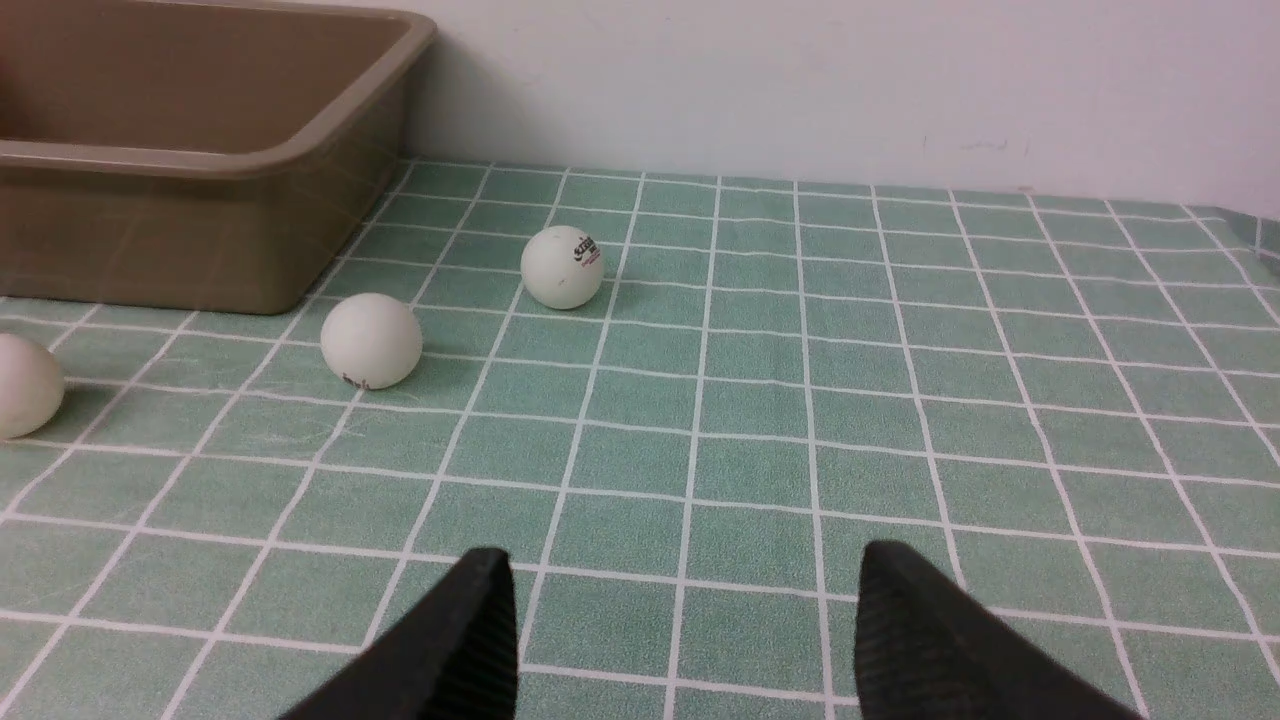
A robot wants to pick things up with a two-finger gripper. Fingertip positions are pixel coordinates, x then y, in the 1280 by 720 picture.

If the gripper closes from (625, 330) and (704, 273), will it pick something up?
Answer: No

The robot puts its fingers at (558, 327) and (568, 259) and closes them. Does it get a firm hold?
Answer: Yes

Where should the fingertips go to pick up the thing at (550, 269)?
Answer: [[501, 292], [619, 298]]

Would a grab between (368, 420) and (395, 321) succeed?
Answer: Yes

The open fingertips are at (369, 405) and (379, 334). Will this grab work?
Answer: Yes

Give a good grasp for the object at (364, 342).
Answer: [[293, 401], [440, 325]]

